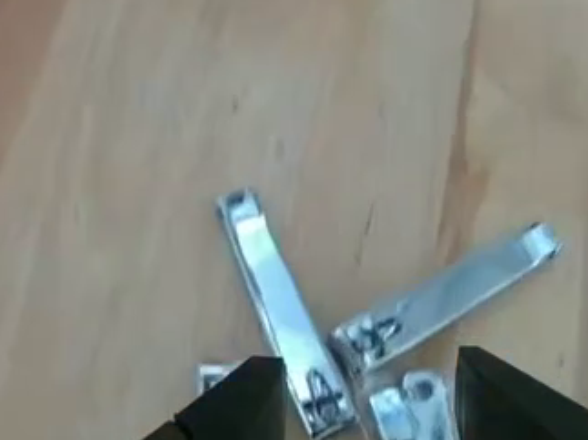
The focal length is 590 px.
1. What is the depth value of pixel (323, 33) in inches? Format: JSON
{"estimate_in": 8.4}
2. camera distance: pixel (221, 100) less than pixel (142, 400)? Format: JSON
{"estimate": false}
3. Compare the depth of pixel (543, 351) and pixel (232, 35). Which is farther? Format: JSON
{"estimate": "pixel (232, 35)"}
